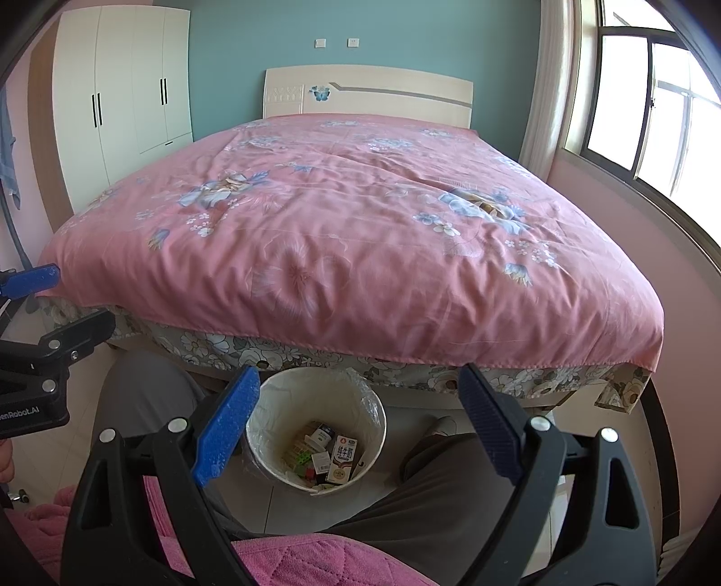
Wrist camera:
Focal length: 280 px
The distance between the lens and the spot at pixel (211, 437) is 7 cm.
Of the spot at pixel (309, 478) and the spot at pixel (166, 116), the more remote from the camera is the spot at pixel (166, 116).
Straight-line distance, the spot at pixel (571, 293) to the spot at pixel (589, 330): 9 cm.
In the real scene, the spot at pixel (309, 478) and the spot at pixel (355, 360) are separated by 36 cm, point to point.
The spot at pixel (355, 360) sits 47 cm from the camera.
